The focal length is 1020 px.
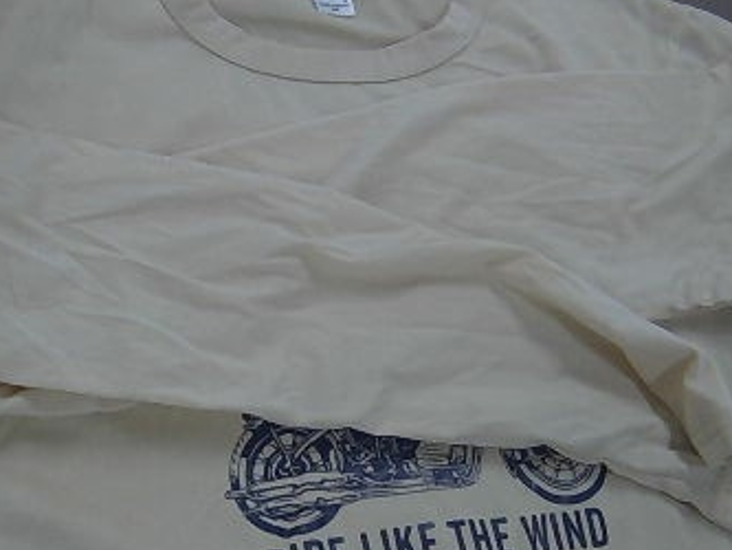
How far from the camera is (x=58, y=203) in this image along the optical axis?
0.43 meters

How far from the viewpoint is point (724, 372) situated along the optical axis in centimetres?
51.0

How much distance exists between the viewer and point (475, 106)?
522 millimetres

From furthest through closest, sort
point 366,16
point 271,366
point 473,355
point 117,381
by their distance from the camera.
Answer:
point 366,16
point 473,355
point 271,366
point 117,381

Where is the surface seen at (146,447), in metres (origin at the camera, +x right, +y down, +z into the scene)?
(-0.088, 0.069, 0.399)

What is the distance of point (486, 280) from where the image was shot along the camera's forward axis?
480mm

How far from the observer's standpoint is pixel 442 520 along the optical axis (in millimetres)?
428

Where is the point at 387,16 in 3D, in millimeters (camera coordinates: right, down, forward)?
(10, -129, 533)

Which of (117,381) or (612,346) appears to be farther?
(612,346)

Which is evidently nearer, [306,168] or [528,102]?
[306,168]

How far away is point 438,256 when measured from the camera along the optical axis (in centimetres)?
47.6

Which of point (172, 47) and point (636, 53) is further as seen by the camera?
point (636, 53)

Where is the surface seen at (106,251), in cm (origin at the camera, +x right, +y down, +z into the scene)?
(-10.9, -1.0, 42.6)

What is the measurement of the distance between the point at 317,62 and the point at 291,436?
0.620 feet

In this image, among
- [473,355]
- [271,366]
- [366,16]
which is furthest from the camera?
[366,16]

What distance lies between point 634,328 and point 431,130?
0.13 meters

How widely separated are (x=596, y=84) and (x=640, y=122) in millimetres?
30

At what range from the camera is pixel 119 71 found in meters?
0.47

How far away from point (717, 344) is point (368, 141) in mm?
196

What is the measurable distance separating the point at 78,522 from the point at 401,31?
0.29 metres

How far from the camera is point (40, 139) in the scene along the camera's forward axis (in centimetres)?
44.1

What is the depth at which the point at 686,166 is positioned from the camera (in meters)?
0.55

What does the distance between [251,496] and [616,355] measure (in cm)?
18.9
